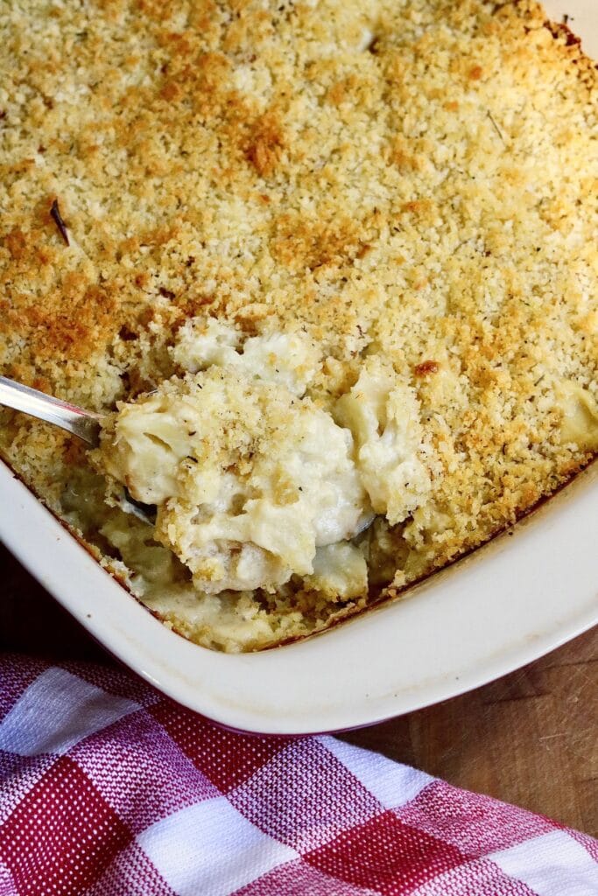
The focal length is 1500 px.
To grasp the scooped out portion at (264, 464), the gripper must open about 0.100 m.
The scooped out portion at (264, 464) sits 0.456 m from the camera.
